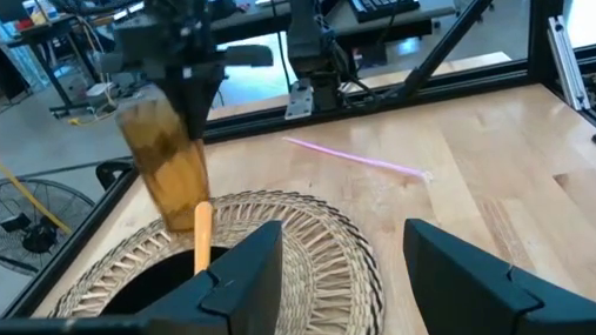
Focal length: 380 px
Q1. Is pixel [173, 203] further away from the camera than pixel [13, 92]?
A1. nope

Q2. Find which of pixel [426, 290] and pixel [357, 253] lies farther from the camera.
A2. pixel [357, 253]

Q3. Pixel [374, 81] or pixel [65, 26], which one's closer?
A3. pixel [374, 81]

